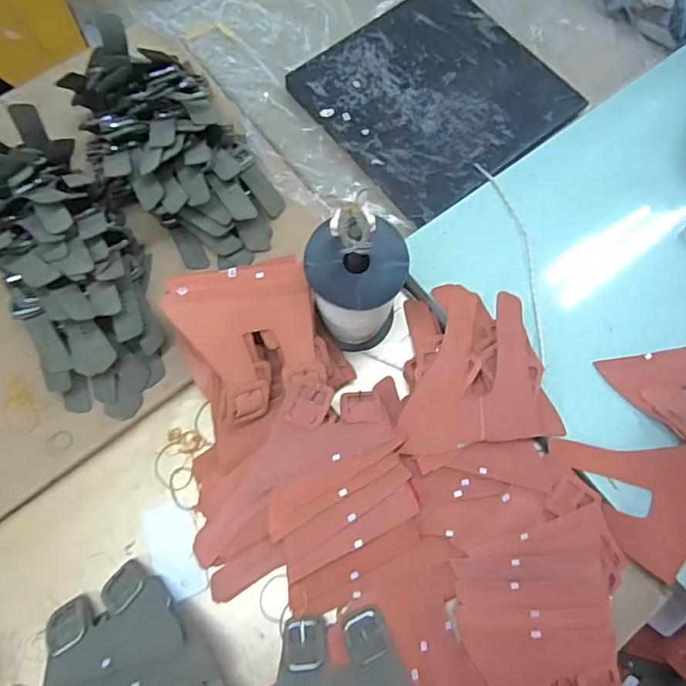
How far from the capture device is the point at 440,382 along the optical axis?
1.886 ft

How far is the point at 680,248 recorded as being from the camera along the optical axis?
67.1cm

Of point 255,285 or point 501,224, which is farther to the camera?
point 501,224

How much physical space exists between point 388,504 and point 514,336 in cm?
22.3

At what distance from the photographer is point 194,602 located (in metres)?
0.572

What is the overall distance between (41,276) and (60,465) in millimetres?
217

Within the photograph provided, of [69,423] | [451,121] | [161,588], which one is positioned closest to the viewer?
[161,588]

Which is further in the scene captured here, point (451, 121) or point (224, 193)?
point (451, 121)

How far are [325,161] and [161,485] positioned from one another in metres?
0.467

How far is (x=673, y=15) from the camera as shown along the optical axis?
2.505 feet

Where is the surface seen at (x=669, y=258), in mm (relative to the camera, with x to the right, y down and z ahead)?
(408, -106, 664)

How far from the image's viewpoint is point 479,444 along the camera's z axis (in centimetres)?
58.0

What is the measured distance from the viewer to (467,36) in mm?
780

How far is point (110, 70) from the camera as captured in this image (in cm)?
60.8

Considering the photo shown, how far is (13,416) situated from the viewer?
635mm

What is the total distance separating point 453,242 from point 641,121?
0.322m

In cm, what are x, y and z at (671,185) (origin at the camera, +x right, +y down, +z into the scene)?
(42.9, -20.5, 69.5)

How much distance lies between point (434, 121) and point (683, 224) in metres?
0.347

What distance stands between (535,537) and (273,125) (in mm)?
623

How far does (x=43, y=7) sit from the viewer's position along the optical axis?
1.791 metres

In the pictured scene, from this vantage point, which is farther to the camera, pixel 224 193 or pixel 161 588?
pixel 224 193

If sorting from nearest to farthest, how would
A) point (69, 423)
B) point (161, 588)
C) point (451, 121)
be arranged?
point (161, 588) → point (69, 423) → point (451, 121)

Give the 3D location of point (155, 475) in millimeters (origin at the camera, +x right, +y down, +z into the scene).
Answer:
(-214, 152, 614)
